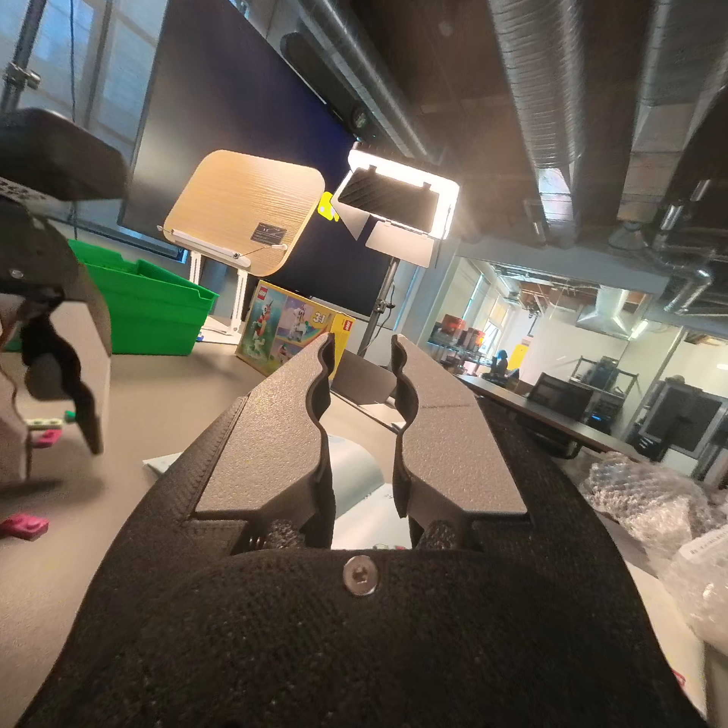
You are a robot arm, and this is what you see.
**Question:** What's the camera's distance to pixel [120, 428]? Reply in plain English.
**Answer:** Approximately 24.7 cm.

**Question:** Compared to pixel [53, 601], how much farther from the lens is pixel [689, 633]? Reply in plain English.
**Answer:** The gap is 12.6 cm.

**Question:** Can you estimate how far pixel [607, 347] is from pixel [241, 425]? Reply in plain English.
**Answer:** Roughly 633.7 cm in a straight line.

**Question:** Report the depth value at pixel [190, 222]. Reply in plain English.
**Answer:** Around 64.7 cm.

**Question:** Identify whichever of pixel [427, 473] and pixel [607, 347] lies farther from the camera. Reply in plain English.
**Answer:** It would be pixel [607, 347].

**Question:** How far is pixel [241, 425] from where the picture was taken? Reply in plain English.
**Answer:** It's roughly 8.5 cm from the lens.

